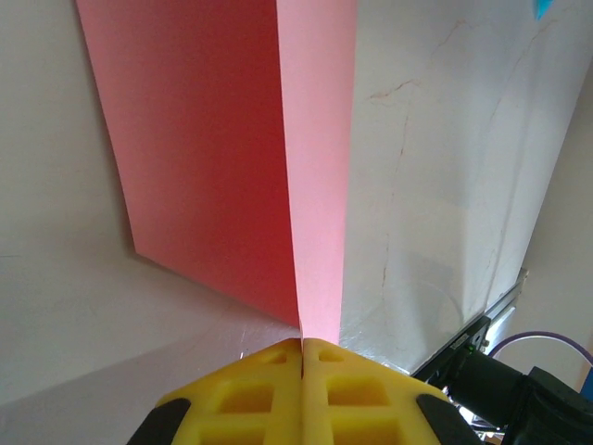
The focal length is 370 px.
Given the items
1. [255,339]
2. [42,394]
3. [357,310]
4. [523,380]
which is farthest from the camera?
[523,380]

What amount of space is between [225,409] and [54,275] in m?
0.057

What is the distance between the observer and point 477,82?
0.236 meters

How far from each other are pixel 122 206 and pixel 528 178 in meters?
0.451

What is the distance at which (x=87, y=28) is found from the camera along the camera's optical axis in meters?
0.077

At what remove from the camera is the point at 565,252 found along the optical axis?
0.577 m

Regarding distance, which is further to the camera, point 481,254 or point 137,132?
point 481,254

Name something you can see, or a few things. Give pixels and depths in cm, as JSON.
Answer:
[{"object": "paper", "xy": [222, 138], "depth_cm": 7.6}]

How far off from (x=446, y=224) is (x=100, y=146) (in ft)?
0.798

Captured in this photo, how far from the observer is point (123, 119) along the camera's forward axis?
0.275 ft

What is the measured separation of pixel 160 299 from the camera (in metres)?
0.115

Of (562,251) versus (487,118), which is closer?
(487,118)

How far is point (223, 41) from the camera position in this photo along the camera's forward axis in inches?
2.65

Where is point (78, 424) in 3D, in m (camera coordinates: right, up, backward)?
(-0.065, -0.060, -0.107)

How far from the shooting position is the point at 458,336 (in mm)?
402

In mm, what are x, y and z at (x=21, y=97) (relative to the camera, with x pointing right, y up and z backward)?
(-58, 26, -75)

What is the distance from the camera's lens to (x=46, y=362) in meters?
0.095
